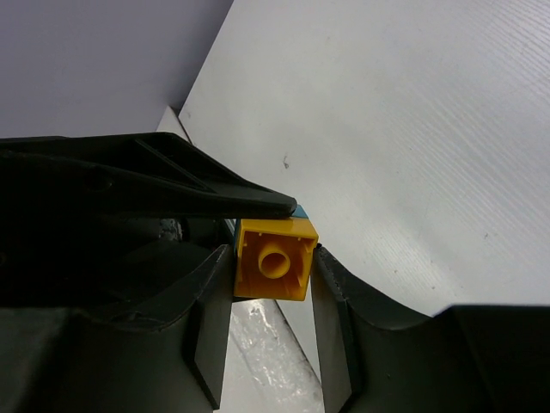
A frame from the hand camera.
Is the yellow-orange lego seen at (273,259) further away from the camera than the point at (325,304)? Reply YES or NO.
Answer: YES
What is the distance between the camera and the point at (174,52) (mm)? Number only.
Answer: 610
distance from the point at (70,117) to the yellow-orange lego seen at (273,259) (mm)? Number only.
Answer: 625
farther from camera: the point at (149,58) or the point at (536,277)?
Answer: point at (149,58)
